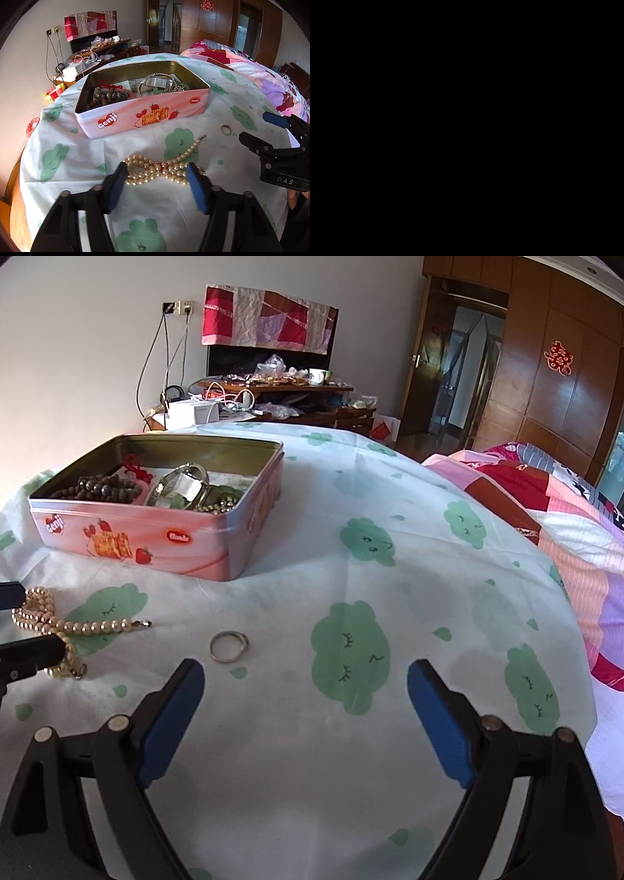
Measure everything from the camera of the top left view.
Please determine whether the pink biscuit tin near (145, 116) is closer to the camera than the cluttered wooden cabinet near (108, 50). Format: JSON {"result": true}
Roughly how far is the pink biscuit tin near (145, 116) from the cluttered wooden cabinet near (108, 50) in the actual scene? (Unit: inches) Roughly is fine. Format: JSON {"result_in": 67}
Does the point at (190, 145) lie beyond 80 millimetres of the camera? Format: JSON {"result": true}
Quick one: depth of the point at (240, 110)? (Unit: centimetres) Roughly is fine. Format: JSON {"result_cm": 20}
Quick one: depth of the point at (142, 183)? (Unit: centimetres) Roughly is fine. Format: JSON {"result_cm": 11}
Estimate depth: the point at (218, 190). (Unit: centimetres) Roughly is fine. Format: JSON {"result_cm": 7}
